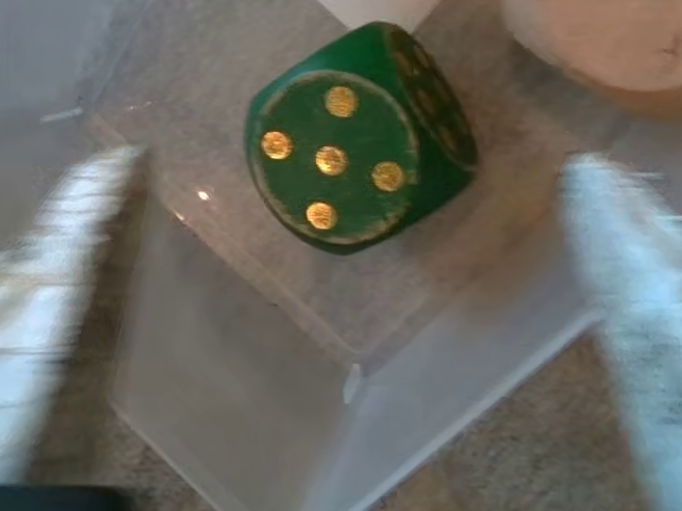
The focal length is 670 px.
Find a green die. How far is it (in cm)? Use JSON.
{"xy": [355, 149], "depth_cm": 17.9}
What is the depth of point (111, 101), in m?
0.277
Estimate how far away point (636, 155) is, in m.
0.200
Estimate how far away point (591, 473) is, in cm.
23.4
